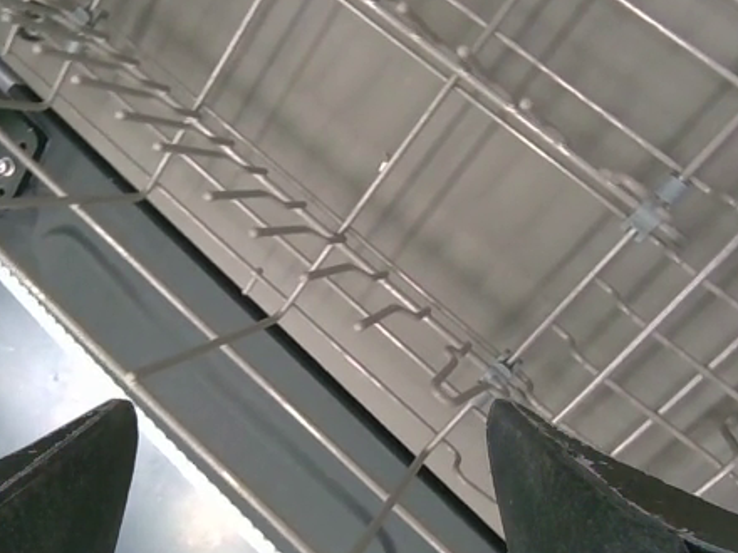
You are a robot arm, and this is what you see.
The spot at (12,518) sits 83 mm from the camera.
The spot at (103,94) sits 431 mm from the camera.
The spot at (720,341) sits 331 mm from the camera.
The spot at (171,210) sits 425 mm from the camera.
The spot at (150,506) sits 464 mm from the camera.
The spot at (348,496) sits 411 mm from the camera.
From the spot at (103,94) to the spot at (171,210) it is 90 mm.
